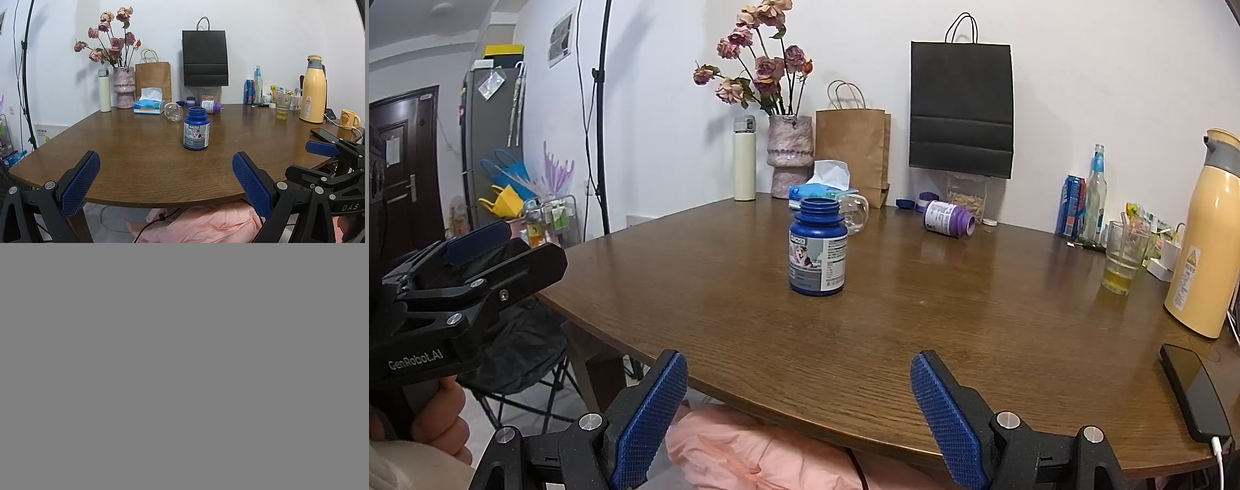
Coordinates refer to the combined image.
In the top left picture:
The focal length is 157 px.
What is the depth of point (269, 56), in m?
0.916
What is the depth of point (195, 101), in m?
0.945
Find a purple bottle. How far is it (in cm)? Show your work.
Pixel: (210, 107)
Opposite edges: (201, 107), (221, 107)
Size in pixels = 221 − 201 = 20 px
True size ≈ 9.3 cm
Depth = focal length × true size / size in pixels = 157 × 9.3 / 20 = 73.0 cm
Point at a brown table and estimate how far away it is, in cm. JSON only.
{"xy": [141, 161], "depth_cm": 32.3}
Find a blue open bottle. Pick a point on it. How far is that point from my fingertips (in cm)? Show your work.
Where the fingertips would meet: pixel (165, 147), depth ≈ 13.1 cm
Blue open bottle: pixel (196, 132), depth ≈ 35.4 cm
Forward = object depth − fingertip depth = 35.4 − 13.1 = 22.3 cm
Right of the fingertips ≈ 7.1 cm
Down from the fingertips ≈ 2.5 cm
Total distance = √(forward² + right² + down²) = √(22.3² + 7.1² + 2.5²) = 23.5 cm
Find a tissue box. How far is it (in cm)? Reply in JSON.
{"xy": [149, 104], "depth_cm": 72.6}
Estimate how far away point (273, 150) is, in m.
0.325
